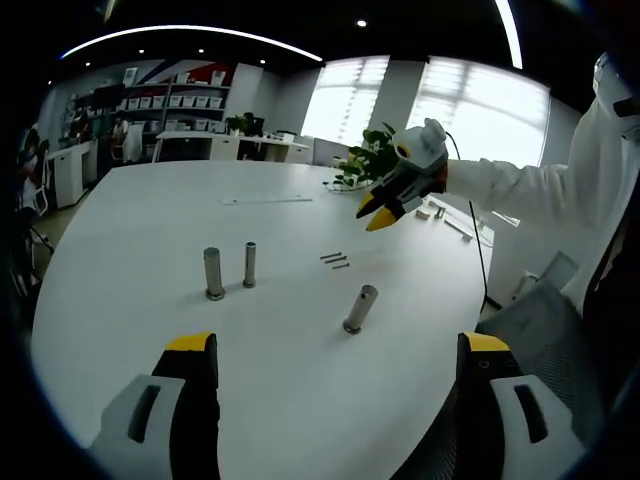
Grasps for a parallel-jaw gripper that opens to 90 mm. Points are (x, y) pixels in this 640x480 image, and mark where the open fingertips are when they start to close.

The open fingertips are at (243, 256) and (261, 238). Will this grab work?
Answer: No

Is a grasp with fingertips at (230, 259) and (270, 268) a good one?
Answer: Yes

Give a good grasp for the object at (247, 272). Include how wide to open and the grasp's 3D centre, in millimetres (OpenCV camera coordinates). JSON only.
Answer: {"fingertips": [[232, 256], [268, 274]], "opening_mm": 59, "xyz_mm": [-109, 27, 256]}

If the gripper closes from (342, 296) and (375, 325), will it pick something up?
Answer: Yes

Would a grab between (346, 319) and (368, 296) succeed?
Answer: Yes

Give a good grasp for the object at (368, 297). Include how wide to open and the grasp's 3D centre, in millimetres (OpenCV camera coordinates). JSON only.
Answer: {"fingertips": [[342, 298], [378, 320]], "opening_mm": 50, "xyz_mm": [30, 77, 240]}

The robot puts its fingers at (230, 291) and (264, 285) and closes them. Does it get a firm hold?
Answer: No

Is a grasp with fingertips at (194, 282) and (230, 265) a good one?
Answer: Yes

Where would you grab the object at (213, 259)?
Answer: [[197, 274], [229, 272]]

